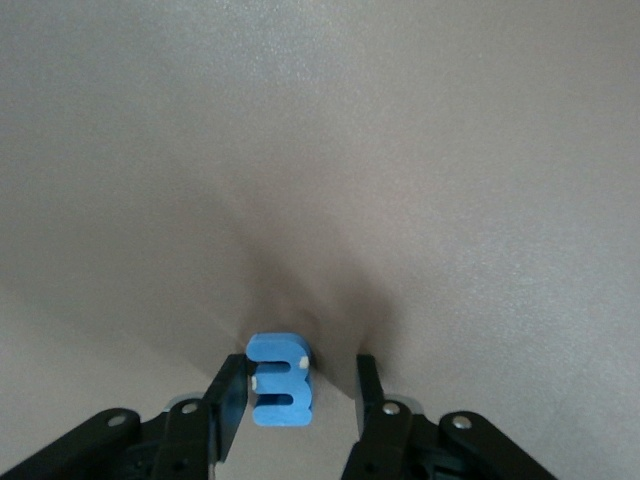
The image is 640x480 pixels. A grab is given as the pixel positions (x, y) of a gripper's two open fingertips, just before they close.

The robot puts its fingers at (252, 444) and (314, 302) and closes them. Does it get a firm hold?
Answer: Yes

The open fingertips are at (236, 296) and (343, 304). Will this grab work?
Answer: No

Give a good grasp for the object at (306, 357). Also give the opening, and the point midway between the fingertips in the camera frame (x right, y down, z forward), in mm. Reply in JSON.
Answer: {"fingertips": [[224, 373], [340, 376]], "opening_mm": 47, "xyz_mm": [-17, 52, 154]}

